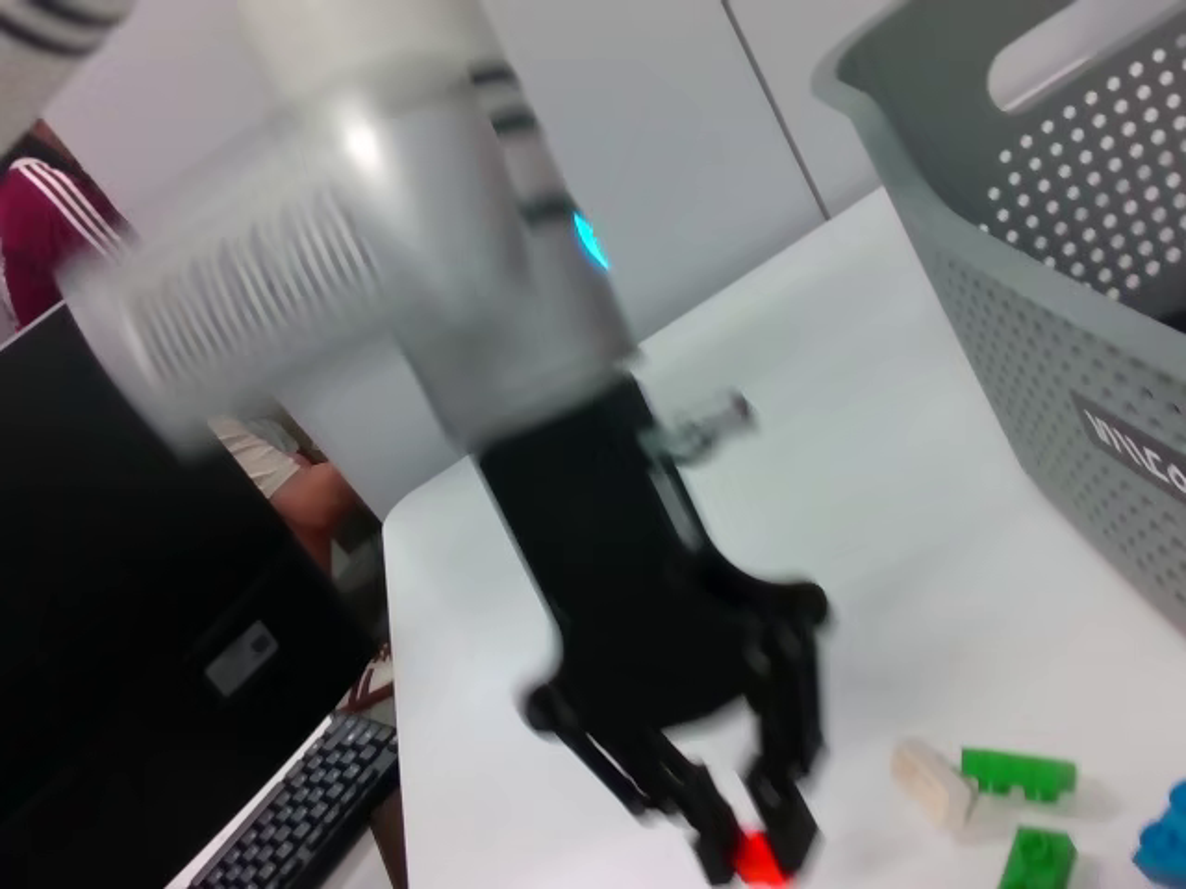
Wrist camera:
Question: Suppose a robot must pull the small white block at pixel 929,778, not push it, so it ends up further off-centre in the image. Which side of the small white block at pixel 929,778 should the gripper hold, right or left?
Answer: right

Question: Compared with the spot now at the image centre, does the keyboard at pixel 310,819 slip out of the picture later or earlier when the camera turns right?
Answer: earlier

